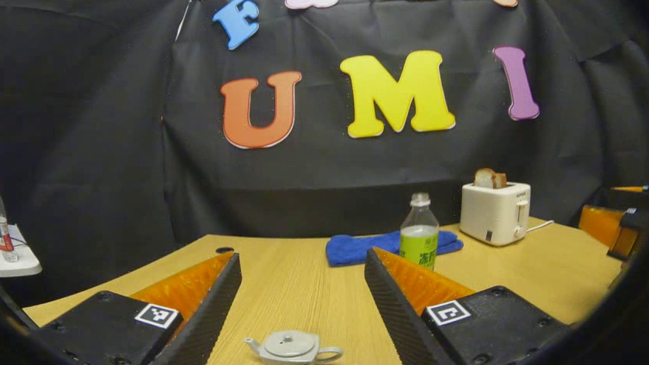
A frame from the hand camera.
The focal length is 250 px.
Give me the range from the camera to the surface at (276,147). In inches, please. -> Its depth is about 31 in.
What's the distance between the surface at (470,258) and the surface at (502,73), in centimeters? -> Around 68 cm.
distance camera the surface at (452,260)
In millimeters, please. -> The depth is 483 mm.
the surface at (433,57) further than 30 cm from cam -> Yes
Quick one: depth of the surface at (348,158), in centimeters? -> 75 cm or so.
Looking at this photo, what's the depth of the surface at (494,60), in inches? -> Somewhere near 24 in.
